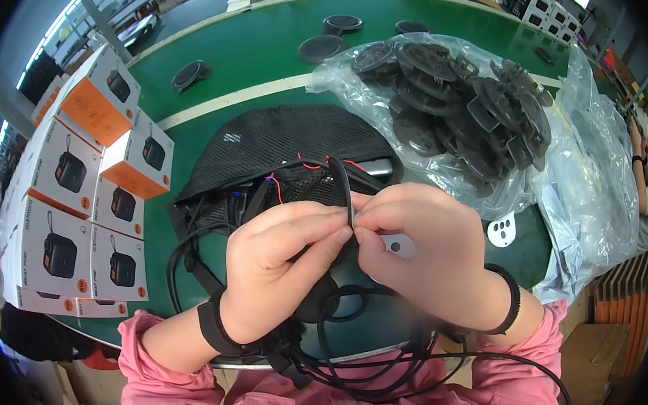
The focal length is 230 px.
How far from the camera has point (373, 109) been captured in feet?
1.043

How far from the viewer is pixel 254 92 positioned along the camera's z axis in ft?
1.172

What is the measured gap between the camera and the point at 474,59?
0.929 feet

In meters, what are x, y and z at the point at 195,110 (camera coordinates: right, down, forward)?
(-0.236, -0.168, 0.356)

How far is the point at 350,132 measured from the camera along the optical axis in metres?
0.263

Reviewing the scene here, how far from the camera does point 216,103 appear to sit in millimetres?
356

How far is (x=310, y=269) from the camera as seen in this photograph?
0.145m

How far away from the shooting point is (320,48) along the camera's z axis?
15.01 inches

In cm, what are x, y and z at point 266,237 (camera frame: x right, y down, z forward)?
(-3.3, 2.0, 13.2)

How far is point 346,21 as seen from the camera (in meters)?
0.405

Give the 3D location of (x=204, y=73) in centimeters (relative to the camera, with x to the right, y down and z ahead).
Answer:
(-25.7, -27.5, 39.4)

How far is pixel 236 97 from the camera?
0.356 m

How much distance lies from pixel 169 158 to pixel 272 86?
0.699ft
